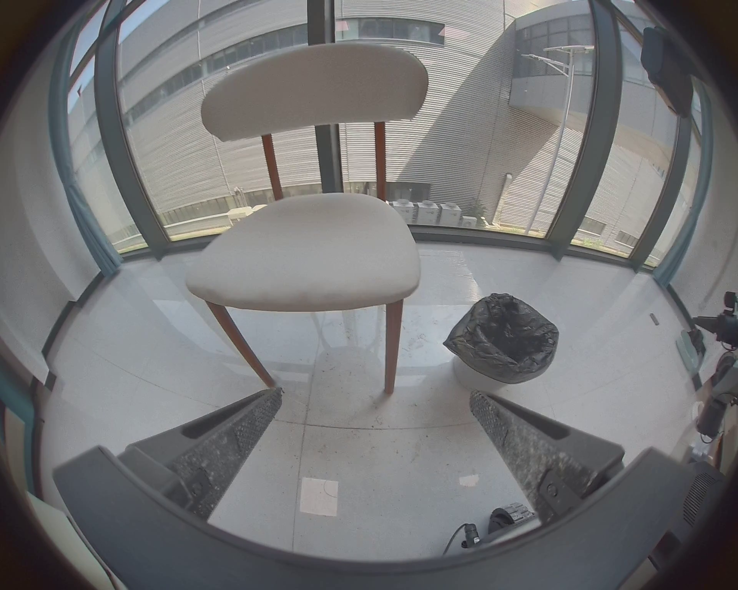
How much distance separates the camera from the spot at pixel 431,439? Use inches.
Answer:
~18.3 in
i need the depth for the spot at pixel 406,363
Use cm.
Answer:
~61.3 cm
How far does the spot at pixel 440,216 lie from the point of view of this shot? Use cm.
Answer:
~107.5 cm
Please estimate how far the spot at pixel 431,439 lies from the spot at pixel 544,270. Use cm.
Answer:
~115.9 cm
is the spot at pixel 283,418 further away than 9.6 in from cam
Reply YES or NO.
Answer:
YES
